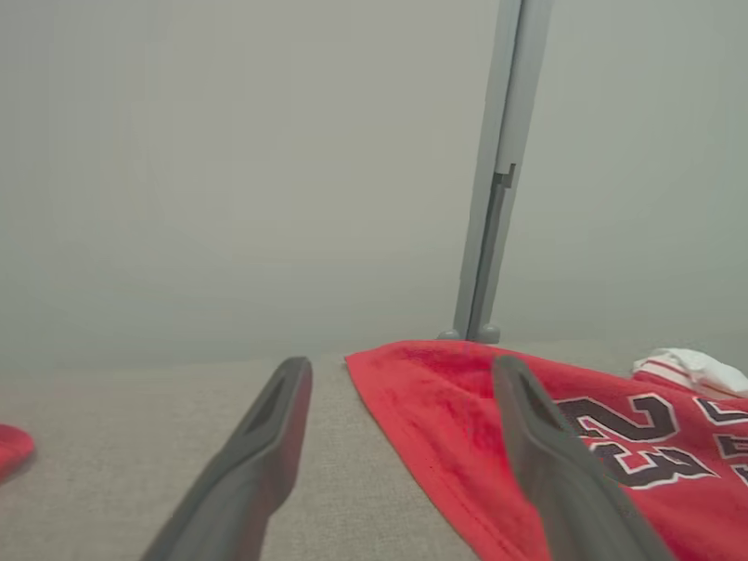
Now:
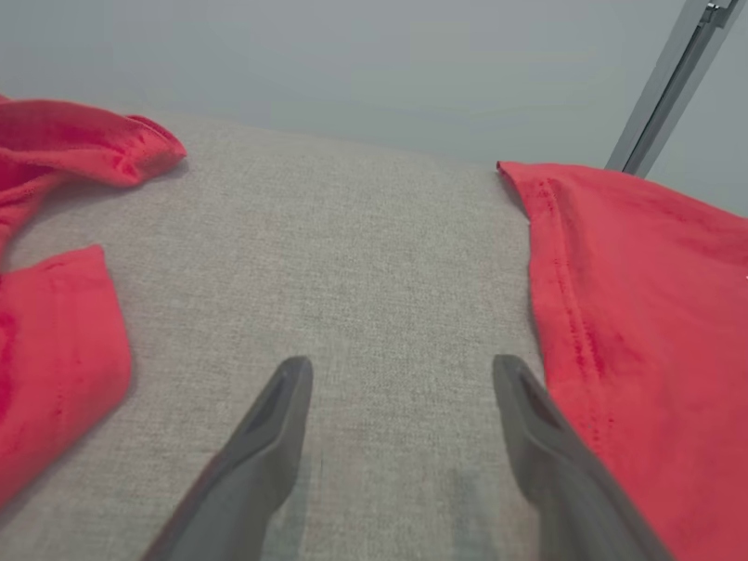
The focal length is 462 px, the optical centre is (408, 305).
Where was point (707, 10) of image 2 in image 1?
[495, 176]
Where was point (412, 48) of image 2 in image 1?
[265, 252]
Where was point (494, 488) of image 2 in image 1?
out of view
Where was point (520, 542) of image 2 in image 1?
out of view
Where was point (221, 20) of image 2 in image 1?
[84, 264]
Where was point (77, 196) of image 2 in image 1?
out of view
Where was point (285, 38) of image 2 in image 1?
[148, 266]
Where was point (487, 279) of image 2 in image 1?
[306, 505]
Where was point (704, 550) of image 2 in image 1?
out of view
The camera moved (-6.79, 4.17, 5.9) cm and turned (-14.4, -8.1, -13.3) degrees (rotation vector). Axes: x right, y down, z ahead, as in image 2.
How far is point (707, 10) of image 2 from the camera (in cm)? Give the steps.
Match in image 1: (495, 176)
Lens distortion: too large to triangulate
Depth ≈ 50.6 cm
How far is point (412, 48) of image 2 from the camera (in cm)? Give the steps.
Match in image 1: (265, 252)
Lens distortion: small
With the camera's turn undone = (265, 252) rotated by (14.4, 8.1, 13.3) degrees = (357, 107)
Shift in y = 107 - 48 = 59 px
Pixels from centre = 107 - 305 = -198 px
Depth = (focal length * move down - pixels from centre * move ahead) / shift = (462 * 4.17 - (-198) * 5.9) / 59 = (1926.54 - (-1168.2)) / 59 = 3094.74 / 59 = 52.5 cm
